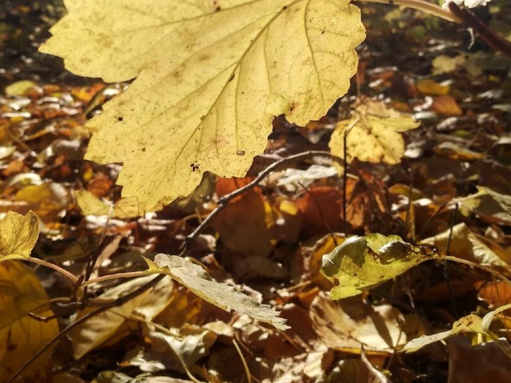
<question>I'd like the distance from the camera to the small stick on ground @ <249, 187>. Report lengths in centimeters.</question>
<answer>26</answer>
